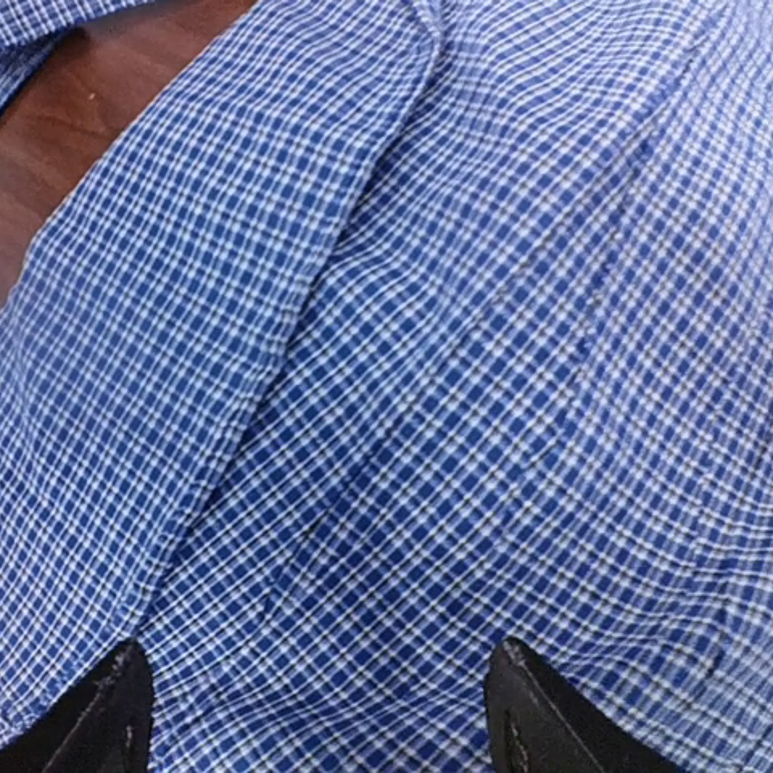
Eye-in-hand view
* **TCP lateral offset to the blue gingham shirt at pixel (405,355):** 24 millimeters to the right.
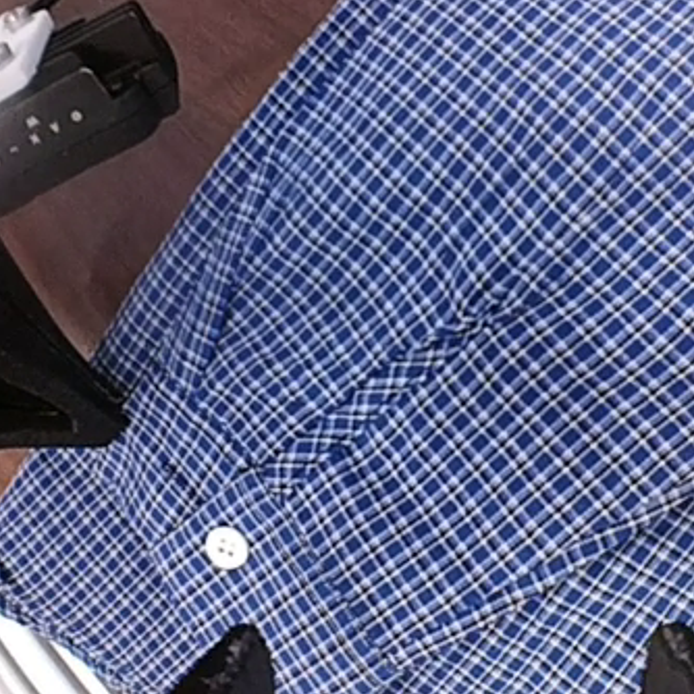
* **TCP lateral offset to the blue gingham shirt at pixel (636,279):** 45 millimeters to the right.
